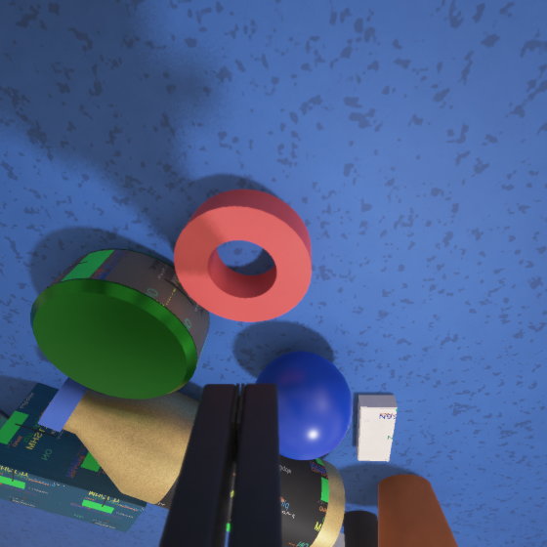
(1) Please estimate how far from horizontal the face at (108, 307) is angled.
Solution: 0°.
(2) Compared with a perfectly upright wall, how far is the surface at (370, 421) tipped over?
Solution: 90°.
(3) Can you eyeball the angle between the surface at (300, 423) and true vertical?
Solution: 54°.
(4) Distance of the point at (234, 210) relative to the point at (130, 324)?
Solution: 7.4 centimeters.
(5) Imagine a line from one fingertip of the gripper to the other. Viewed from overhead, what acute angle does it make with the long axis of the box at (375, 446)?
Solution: 84°.
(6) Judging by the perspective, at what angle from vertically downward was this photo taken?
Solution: 35°.
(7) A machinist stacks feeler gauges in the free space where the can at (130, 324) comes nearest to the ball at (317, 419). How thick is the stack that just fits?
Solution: 3.4 centimeters.
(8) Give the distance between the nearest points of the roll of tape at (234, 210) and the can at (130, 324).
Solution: 0.5 centimeters.
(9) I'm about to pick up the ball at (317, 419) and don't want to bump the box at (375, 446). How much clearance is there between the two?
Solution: 2.3 centimeters.
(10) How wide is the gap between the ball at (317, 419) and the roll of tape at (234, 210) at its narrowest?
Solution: 2.9 centimeters.
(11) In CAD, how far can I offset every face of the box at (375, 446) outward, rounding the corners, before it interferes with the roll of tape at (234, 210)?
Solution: 9.9 centimeters.
